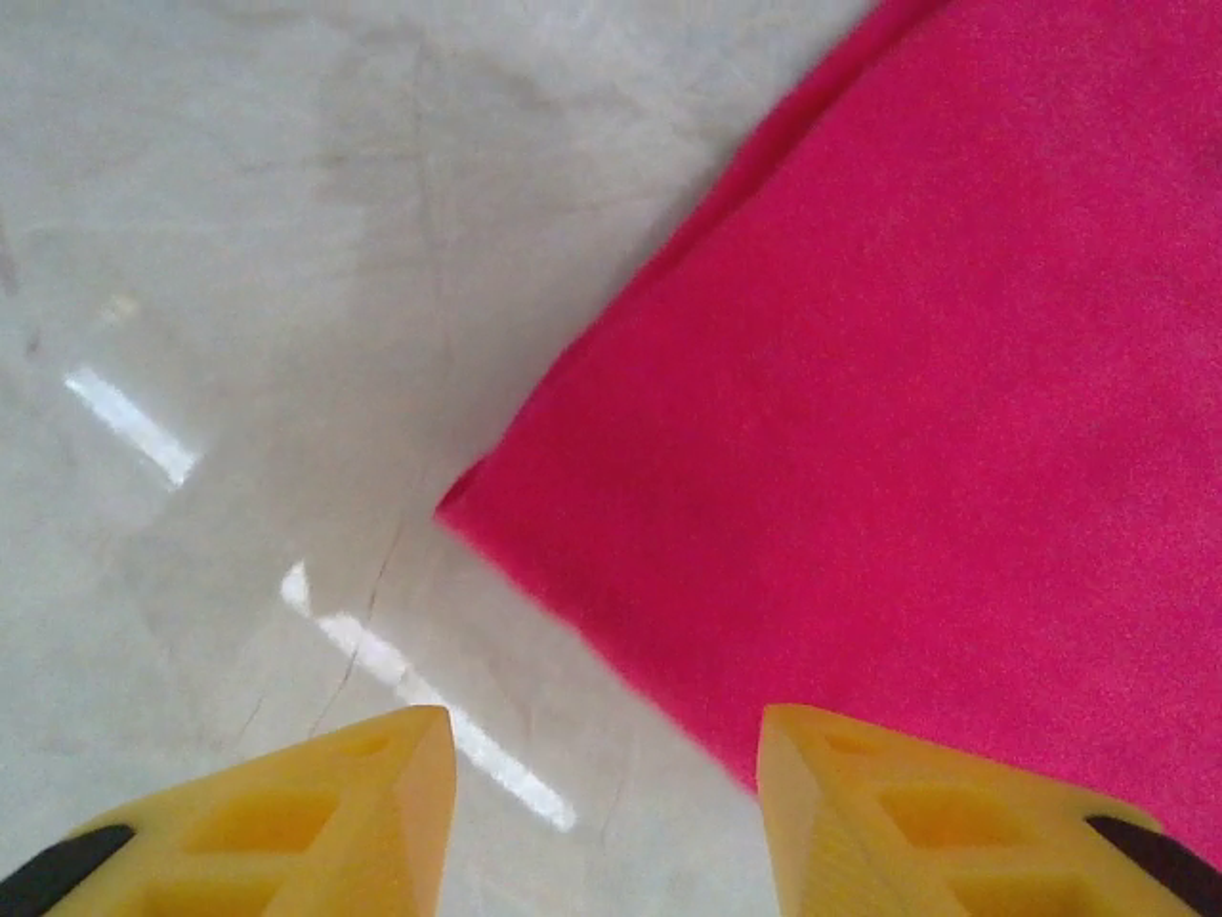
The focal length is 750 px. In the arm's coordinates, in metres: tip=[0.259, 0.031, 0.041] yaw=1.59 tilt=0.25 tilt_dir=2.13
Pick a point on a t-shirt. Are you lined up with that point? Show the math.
T-shirt: at (917, 383)
Going straight down, the gripper lands at: (571, 644)
Offset right in the image ≈ 0.051 m
Offset up in the image ≈ 0.038 m
Image right, in the arm's axes = (cos(yaw), sin(yaw)) = (cos(1.59), sin(1.59)) = (-0.019, 1.000)
Image up, in the arm's axes = (-sin(yaw), cos(yaw)) = (-1.000, -0.019)
Move = offset right × image right + offset up × image up = 0.051 × (-0.019, 1.000) + 0.038 × (-1.000, -0.019) = (-0.039, 0.050) m
Target = tip + move = (0.259, 0.031) + (-0.039, 0.050) = (0.220, 0.081) m
Distance to move = √((-0.039)² + 0.050²) = 0.063 m
Lined up (within 0.02 m)? 0.063 ≥ 0.02, so no
